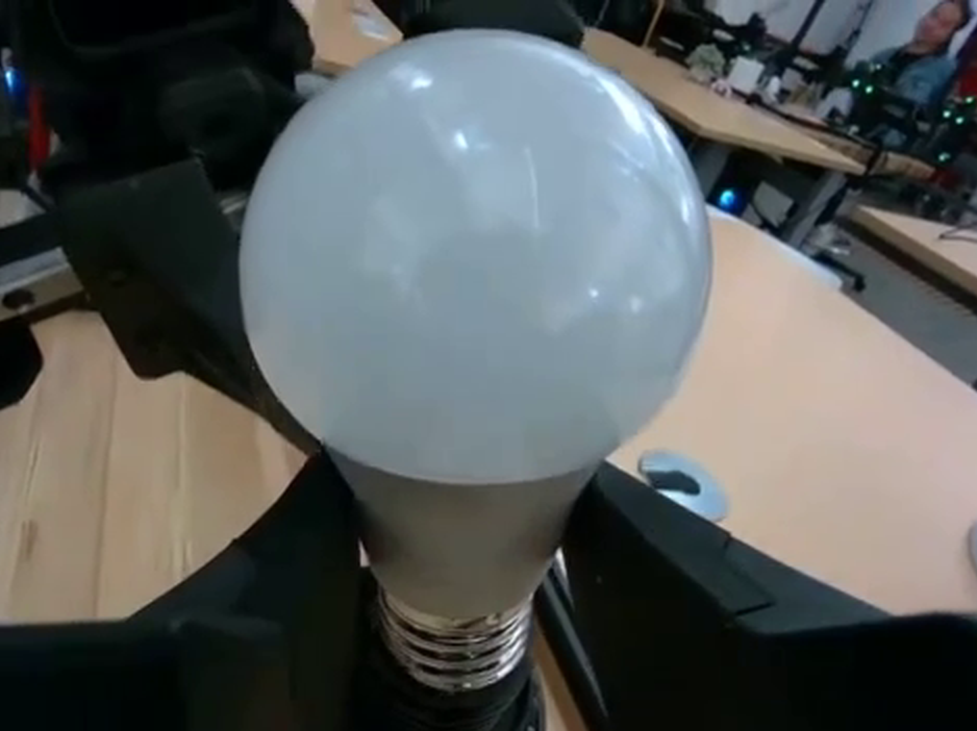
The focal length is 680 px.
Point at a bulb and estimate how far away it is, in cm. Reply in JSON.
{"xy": [478, 257], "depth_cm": 6.9}
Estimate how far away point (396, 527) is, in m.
0.092
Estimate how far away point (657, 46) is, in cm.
343.4
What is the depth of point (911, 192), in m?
3.266
